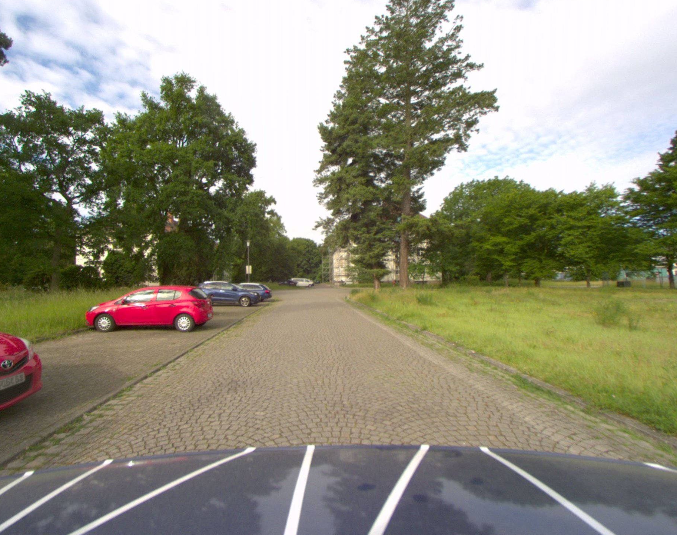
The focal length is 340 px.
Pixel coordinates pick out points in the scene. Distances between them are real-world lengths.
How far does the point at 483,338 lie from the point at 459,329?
5.32 feet

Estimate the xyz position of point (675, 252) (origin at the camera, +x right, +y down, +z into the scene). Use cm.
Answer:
(2298, -97, 2526)

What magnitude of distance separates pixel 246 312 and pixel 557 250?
36.4 m

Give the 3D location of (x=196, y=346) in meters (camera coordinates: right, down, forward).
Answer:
(-3.83, 2.12, 8.67)

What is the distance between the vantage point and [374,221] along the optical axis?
109ft

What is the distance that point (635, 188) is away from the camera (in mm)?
28065

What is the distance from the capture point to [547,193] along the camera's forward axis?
37.3m

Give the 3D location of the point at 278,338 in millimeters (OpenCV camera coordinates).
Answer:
(-1758, 2019, 9465)

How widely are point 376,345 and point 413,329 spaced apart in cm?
286

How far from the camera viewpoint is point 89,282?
3607cm

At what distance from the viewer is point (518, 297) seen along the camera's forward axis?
20.2 meters

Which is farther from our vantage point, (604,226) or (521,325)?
(604,226)

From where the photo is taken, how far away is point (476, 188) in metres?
57.5

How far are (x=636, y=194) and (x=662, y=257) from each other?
17.7ft

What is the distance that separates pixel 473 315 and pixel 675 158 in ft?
72.3

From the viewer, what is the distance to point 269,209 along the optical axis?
255 feet

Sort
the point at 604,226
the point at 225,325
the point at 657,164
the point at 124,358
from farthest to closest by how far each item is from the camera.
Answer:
the point at 604,226, the point at 657,164, the point at 225,325, the point at 124,358

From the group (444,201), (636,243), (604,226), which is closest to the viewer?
(636,243)

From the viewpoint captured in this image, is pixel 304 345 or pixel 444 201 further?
pixel 444 201

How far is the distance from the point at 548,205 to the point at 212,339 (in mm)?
37864

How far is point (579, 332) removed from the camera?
31.8 ft

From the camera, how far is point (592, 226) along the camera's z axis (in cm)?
3415

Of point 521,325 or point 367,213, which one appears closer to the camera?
point 521,325
